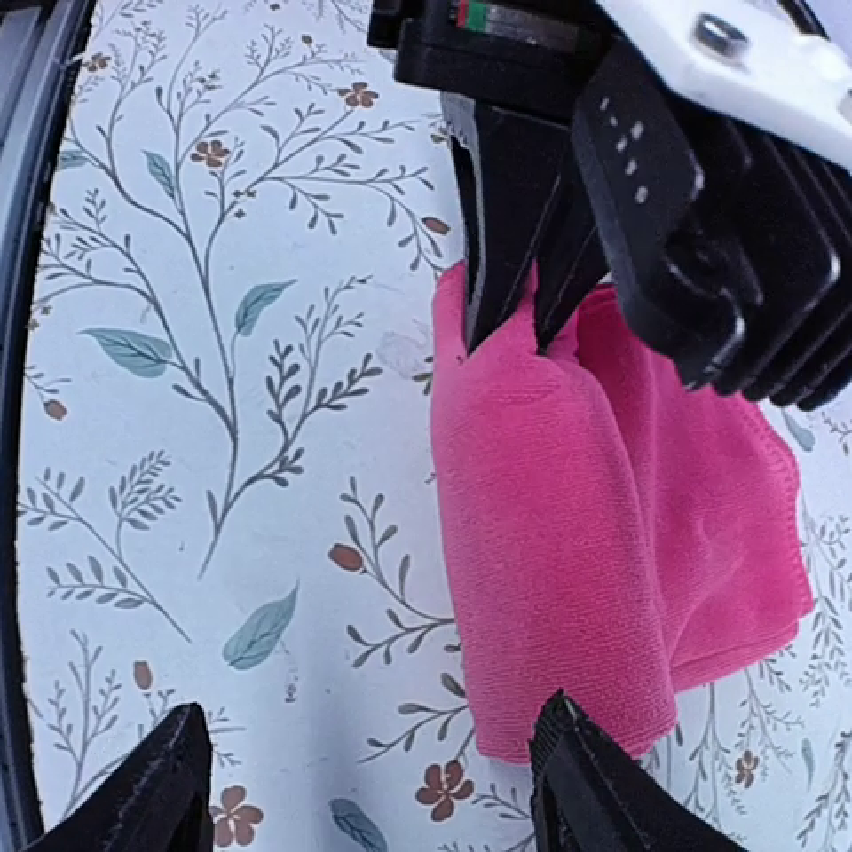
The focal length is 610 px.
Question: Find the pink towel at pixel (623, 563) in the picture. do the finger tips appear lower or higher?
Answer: Lower.

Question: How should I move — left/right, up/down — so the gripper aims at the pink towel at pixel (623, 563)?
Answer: Right by 5.9 centimeters / up by 0.2 centimeters.

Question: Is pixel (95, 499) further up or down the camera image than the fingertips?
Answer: Up.

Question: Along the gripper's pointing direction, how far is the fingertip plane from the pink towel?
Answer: 4.0 centimeters.

